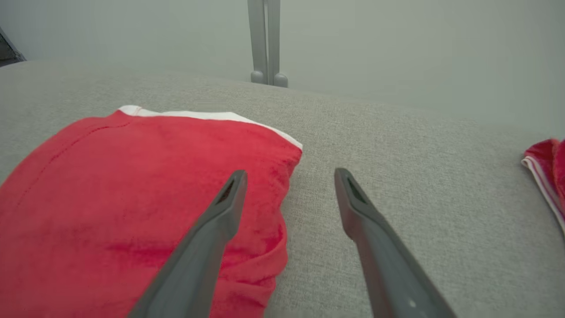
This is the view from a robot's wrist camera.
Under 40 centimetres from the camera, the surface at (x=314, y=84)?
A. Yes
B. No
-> B
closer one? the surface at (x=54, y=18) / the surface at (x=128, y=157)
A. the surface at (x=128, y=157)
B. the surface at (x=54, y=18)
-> A
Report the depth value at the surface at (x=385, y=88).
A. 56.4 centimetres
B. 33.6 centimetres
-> A
